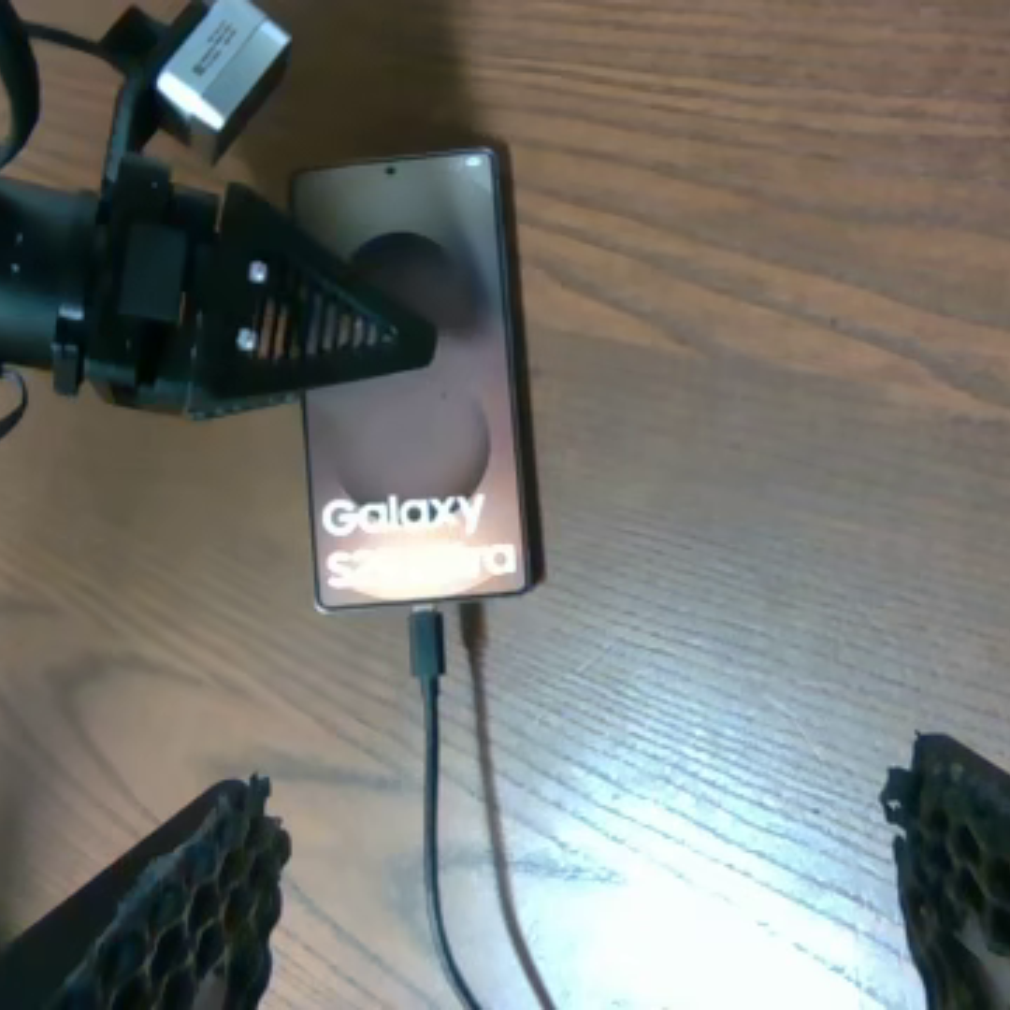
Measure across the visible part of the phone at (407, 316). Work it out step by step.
Real span ≈ 16.4 cm
Edges: (397, 157), (426, 602)
Span in pixels = sqrt((426 - 397)^2 + (602 - 157)^2) = 446 px
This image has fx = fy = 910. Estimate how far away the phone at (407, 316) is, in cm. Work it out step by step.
Distance = focal length * real span / span in pixels = 910 * 16.4 / 446 = 33.5 cm
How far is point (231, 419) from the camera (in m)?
0.390
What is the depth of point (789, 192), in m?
0.288
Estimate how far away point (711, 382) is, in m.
0.298
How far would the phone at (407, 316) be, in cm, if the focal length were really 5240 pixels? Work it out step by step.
Distance = focal length * real span / span in pixels = 5240 * 16.4 / 446 = 192.7 cm
